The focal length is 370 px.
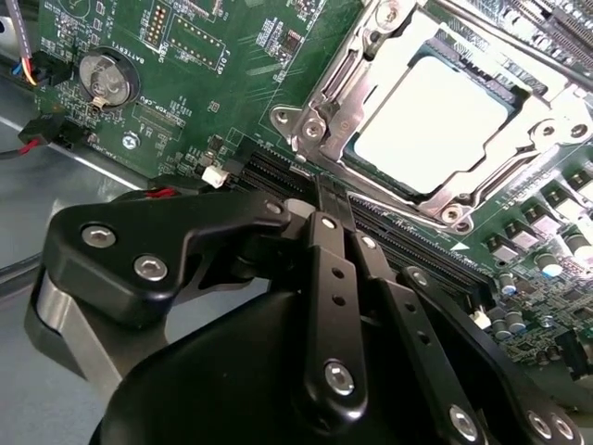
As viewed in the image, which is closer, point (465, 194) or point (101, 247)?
point (101, 247)

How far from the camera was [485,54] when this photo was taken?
119mm

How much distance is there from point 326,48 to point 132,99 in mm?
81

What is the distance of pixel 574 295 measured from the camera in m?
0.182

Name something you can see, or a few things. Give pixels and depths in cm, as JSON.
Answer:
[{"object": "cpu cover", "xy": [345, 79], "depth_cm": 12.7}, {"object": "motherboard", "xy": [184, 84], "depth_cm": 14.3}]

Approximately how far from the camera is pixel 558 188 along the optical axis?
14.7cm

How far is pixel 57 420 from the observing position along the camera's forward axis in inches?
4.02

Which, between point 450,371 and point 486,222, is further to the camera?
point 486,222

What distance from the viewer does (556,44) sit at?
11.5cm

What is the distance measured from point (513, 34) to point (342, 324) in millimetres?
107

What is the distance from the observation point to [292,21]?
124 millimetres

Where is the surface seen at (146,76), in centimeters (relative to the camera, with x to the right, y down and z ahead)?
(-5.9, -5.7, 14.3)

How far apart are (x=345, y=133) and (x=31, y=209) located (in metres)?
0.124

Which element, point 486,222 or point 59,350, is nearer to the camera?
point 59,350

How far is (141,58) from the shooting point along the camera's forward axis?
14.0 centimetres

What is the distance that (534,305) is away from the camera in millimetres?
191

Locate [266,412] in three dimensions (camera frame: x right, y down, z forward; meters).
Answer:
(-0.005, 0.032, 0.061)

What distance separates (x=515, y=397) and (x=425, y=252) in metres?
0.100
